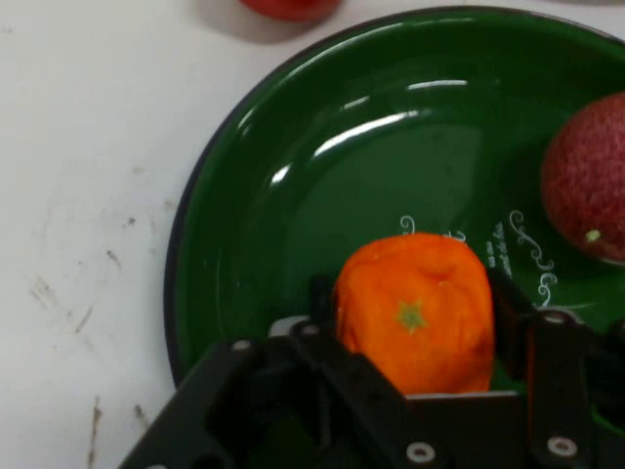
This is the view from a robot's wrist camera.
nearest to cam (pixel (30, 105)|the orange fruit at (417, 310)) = orange fruit at (417, 310)
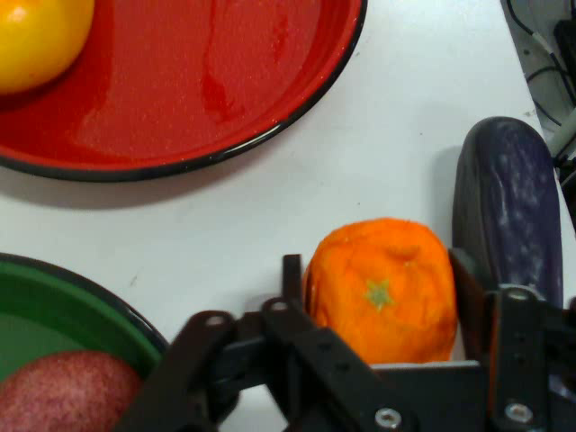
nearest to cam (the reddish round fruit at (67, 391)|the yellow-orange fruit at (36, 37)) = reddish round fruit
